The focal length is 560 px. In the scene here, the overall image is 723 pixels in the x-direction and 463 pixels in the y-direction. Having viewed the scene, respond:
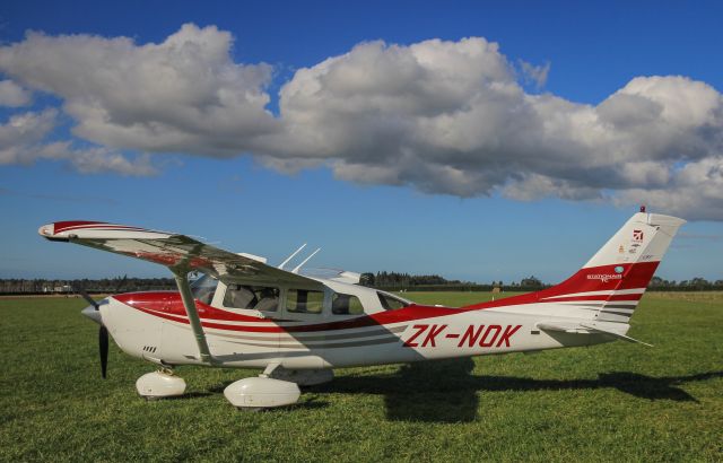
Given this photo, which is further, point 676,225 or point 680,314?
point 680,314

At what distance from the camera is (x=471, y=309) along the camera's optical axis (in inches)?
334

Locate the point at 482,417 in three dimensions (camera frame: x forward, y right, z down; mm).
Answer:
(7070, 1539, 2355)

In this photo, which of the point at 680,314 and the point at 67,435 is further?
the point at 680,314

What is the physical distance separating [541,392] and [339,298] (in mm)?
3453

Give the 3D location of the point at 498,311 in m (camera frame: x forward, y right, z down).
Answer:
(8.78, 2.16, 1.25)

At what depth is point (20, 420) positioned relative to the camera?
6926mm

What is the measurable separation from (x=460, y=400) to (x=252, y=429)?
10.3ft

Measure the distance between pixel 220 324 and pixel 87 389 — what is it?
266 centimetres

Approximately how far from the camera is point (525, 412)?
23.8ft

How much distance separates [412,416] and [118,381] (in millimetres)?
5430

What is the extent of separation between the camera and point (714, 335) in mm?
16766

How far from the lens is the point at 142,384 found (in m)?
8.10

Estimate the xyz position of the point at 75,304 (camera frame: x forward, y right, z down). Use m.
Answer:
(40.94, -21.01, 5.35)

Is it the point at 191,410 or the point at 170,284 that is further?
the point at 170,284

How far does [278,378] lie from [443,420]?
297cm

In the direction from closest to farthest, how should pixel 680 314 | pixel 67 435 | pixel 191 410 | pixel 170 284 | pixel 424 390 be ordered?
pixel 67 435 < pixel 191 410 < pixel 424 390 < pixel 680 314 < pixel 170 284

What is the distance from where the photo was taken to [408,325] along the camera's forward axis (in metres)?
8.28

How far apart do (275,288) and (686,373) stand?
25.6 feet

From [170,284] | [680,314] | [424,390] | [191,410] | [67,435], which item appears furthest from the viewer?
[170,284]

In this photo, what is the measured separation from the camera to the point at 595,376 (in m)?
10.0

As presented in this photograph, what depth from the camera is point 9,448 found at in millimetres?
5762

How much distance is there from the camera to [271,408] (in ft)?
24.9
